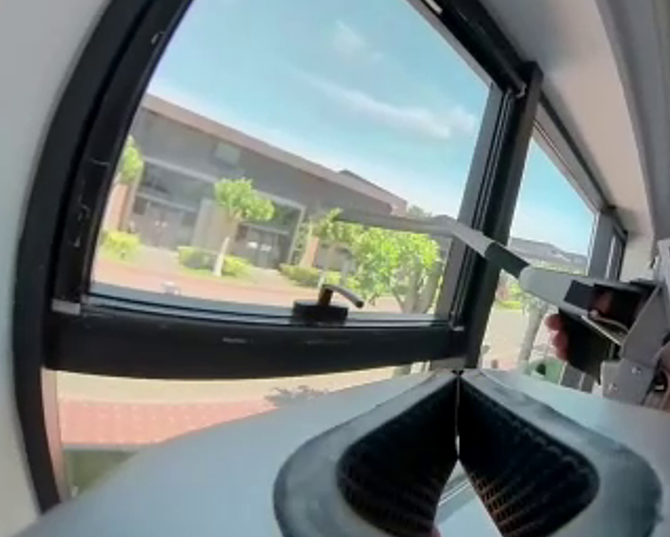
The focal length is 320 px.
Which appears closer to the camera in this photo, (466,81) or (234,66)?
(234,66)

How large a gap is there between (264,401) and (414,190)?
1.907ft

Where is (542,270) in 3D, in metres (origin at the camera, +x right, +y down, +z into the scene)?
(0.173, 0.007, 0.233)

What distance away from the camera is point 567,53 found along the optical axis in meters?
0.617

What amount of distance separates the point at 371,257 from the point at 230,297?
0.323m

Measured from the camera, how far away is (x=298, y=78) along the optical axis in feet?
1.889

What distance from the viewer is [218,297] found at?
612 millimetres

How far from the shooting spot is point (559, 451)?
0.185ft

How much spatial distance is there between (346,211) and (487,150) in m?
0.469

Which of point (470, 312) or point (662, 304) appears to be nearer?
point (662, 304)

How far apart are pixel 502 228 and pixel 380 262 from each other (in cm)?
37.5

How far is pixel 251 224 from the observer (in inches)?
24.32

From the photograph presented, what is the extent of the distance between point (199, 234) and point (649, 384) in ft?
2.097

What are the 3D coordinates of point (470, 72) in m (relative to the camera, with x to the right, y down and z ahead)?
(0.356, -0.563, 0.743)

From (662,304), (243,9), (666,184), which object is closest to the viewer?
(662,304)

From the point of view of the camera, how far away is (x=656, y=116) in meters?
0.875

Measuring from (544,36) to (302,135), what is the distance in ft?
2.401

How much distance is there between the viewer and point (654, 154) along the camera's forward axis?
1.182m

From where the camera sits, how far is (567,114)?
3.030 feet

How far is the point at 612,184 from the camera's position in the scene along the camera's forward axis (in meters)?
1.351

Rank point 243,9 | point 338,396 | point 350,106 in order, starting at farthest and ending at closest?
point 350,106
point 243,9
point 338,396

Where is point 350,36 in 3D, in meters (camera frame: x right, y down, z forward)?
(0.001, -0.486, 0.586)
